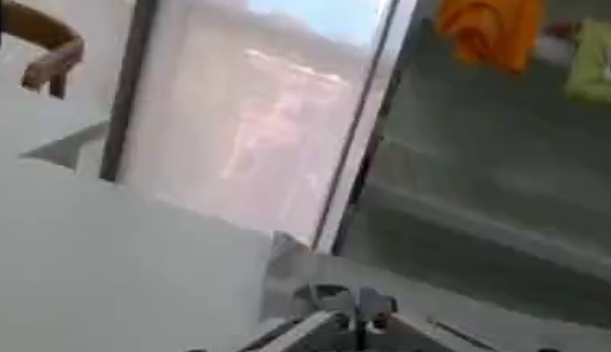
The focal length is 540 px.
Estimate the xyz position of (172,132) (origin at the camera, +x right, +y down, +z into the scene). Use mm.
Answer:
(-412, -136, 1682)

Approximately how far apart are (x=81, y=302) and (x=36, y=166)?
0.21 meters

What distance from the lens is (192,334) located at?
0.34m

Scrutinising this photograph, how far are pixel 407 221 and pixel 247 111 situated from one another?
58.7cm

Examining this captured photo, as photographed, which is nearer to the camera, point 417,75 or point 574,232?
point 574,232

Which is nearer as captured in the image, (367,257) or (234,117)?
(367,257)

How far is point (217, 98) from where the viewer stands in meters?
1.64

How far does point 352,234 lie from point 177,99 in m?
0.68

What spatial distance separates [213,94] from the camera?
1635mm

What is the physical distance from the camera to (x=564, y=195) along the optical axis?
1401 millimetres

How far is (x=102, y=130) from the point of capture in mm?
678

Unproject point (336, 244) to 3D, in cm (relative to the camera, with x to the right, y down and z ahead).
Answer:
(5.6, 12.2, 96.3)

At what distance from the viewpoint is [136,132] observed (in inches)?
66.84

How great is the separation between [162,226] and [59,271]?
11.6cm

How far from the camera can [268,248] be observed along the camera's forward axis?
0.48 m

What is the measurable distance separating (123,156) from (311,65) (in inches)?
26.33

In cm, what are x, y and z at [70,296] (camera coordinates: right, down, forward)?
(-14.7, 7.5, 34.0)

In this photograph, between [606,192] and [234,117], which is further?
[234,117]

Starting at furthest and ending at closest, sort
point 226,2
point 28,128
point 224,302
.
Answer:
point 226,2 > point 28,128 > point 224,302

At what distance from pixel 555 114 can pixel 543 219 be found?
1.073 ft

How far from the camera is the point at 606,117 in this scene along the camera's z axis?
1338mm

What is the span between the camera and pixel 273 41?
1569 mm

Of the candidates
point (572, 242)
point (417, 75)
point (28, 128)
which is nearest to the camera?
point (28, 128)
